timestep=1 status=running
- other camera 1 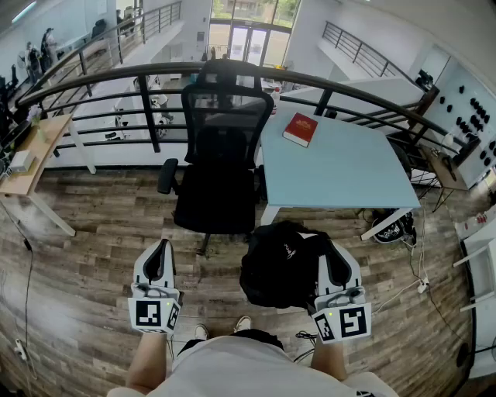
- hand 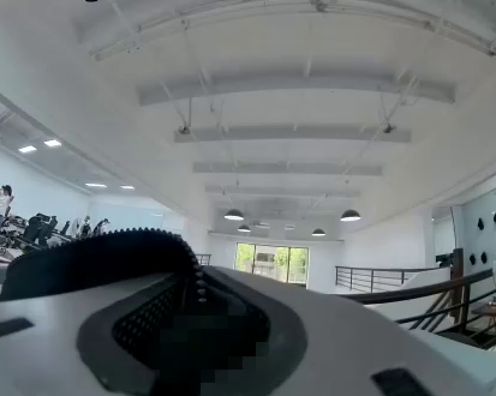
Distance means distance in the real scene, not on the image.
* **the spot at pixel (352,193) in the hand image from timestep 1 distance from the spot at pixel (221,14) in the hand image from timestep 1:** 6.37m.
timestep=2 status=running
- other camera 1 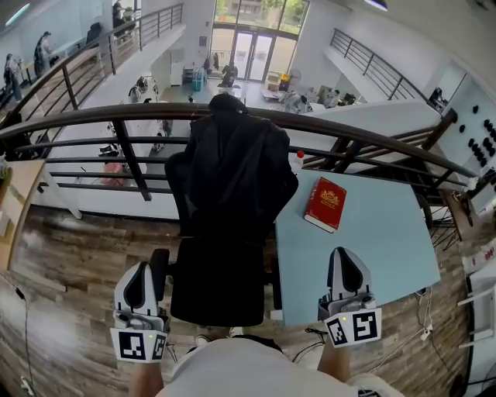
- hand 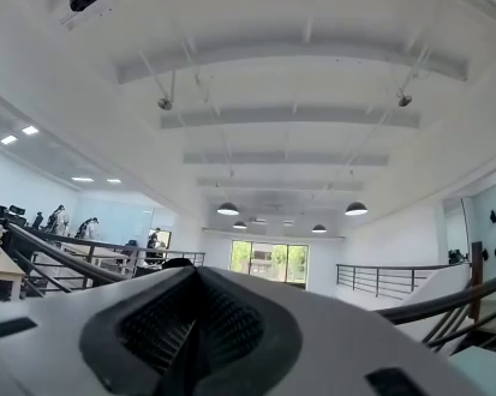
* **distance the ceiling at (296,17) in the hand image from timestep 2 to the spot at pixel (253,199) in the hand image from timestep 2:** 5.88m.
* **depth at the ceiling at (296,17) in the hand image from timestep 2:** 1.55m.
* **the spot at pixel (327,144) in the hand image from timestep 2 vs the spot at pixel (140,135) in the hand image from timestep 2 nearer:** The spot at pixel (140,135) in the hand image from timestep 2.
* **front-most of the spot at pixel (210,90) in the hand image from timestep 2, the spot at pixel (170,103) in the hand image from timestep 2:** The spot at pixel (170,103) in the hand image from timestep 2.
